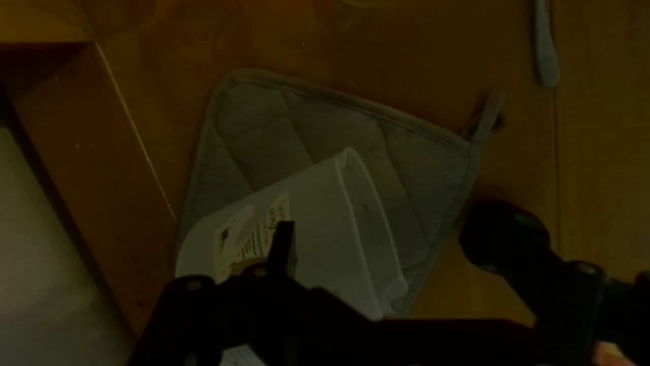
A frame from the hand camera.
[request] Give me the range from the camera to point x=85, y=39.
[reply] Approx. 10.1 inches
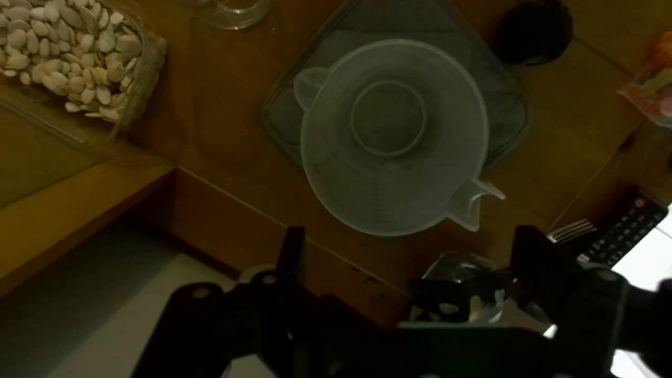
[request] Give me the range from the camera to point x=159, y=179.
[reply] Approx. 15.6 inches
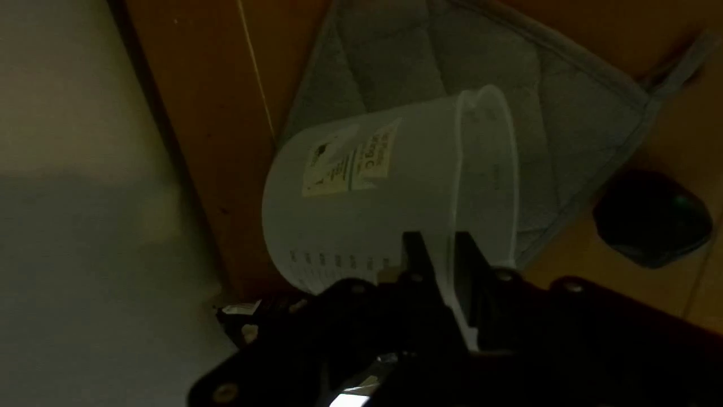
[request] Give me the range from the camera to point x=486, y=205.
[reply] Approx. 9.6 inches
